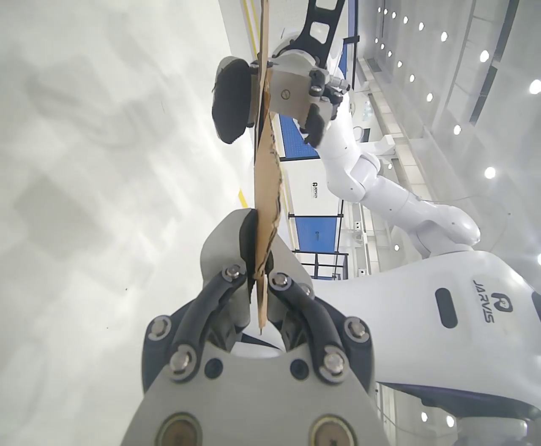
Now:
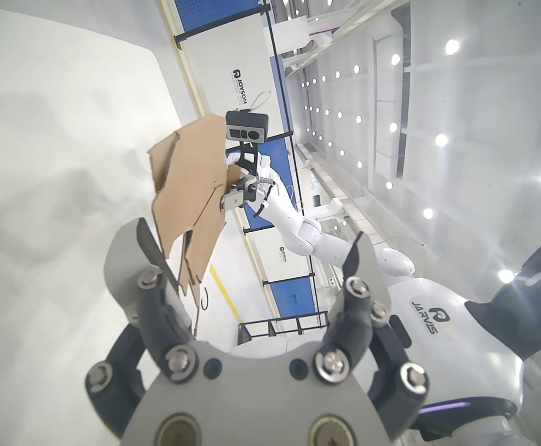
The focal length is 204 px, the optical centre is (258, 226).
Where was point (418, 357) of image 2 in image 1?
[460, 342]
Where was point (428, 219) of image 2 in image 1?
[488, 180]
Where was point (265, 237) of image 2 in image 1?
[301, 169]
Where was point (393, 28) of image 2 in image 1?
out of view
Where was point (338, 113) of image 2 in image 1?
[419, 24]
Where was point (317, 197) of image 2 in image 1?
[366, 130]
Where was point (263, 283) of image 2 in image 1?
[288, 215]
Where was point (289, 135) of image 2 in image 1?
[354, 41]
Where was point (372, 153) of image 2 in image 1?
[449, 84]
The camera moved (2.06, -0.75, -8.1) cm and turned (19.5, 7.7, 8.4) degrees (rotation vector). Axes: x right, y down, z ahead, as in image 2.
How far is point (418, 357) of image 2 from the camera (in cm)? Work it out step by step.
In image 1: (460, 342)
Lens distortion: too large to triangulate
Estimated depth ≈ 34.2 cm
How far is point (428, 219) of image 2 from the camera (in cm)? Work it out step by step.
In image 1: (488, 180)
Lens distortion: too large to triangulate
Estimated depth ≈ 409.5 cm
